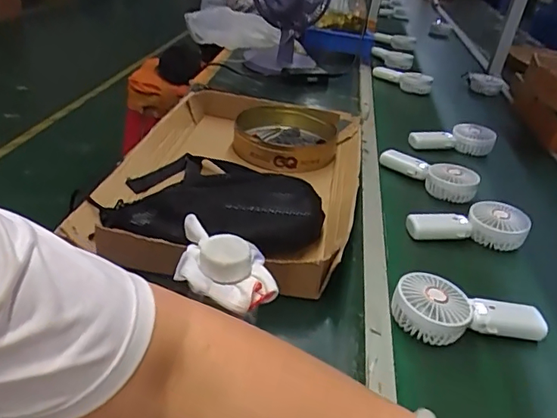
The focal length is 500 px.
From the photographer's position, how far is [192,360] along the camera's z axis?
31.1cm

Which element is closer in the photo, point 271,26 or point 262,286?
point 262,286

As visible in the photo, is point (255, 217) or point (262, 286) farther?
point (255, 217)

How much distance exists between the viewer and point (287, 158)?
82.0 cm

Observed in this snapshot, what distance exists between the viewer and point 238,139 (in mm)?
845

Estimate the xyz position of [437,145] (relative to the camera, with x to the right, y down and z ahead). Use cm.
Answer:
(33.9, -13.5, 105.8)

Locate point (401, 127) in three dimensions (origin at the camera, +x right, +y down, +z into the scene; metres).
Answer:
(0.335, -0.222, 1.354)

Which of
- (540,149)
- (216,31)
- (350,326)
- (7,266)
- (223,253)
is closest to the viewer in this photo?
(7,266)

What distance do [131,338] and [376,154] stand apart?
0.73 meters

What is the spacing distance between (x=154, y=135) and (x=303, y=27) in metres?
0.58

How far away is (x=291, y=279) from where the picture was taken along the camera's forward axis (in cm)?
57.3

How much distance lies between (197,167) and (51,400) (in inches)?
22.10

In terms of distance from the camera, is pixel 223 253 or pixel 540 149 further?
pixel 540 149

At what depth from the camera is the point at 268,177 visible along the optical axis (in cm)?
67.6

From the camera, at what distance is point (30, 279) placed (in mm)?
258

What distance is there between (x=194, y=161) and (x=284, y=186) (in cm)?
20.1

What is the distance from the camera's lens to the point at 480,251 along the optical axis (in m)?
0.75

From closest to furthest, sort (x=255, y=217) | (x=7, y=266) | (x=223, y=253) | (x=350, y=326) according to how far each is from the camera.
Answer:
(x=7, y=266) < (x=223, y=253) < (x=350, y=326) < (x=255, y=217)

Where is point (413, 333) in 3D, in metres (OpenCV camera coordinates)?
(0.157, 0.145, 0.577)

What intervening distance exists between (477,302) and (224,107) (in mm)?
572

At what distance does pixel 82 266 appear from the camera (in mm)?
284

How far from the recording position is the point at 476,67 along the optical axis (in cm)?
159.3

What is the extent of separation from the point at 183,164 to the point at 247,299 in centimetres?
43.8
